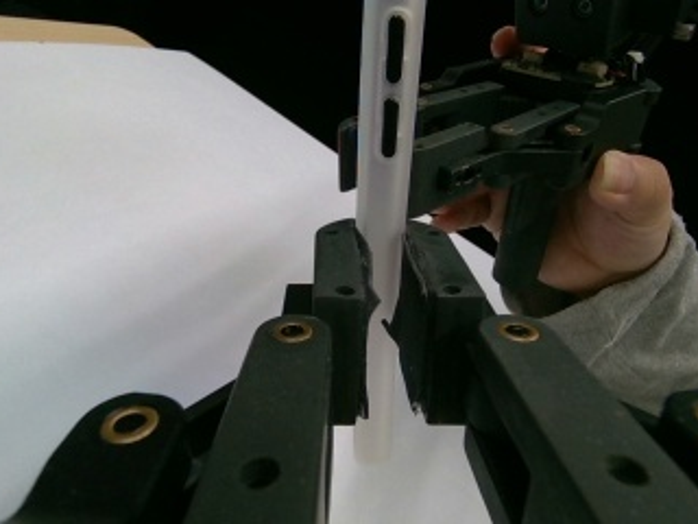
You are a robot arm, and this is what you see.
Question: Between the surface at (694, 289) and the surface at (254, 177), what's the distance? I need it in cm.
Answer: Just about 32.5 cm.

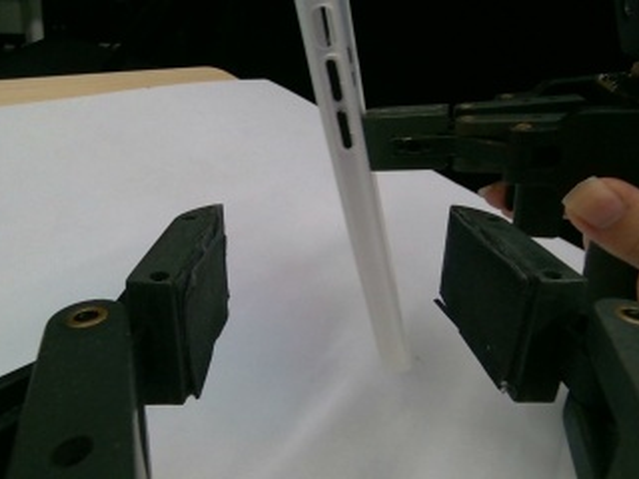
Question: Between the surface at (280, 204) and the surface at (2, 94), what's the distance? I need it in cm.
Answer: Just about 29.0 cm.

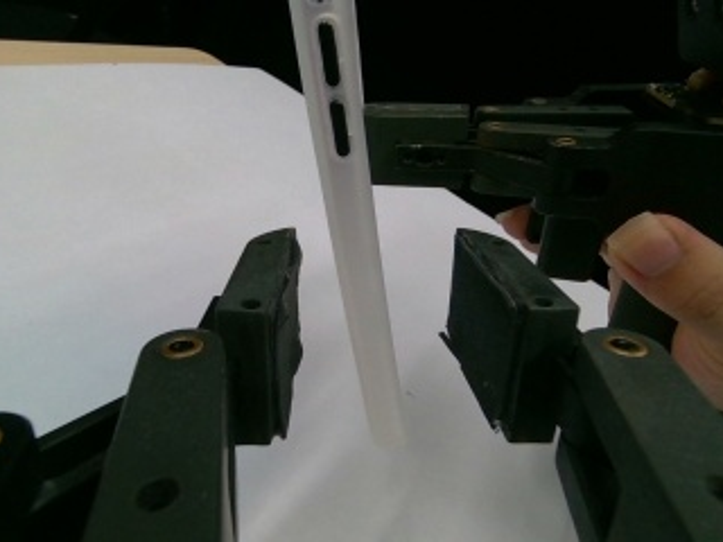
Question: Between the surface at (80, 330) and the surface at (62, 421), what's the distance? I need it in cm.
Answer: Just about 4.6 cm.

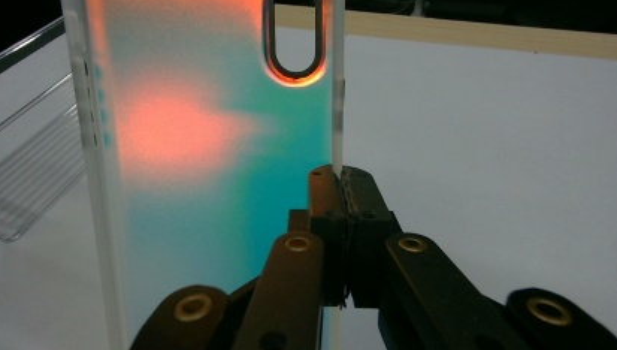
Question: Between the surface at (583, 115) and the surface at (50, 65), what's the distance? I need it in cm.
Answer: Just about 58.4 cm.

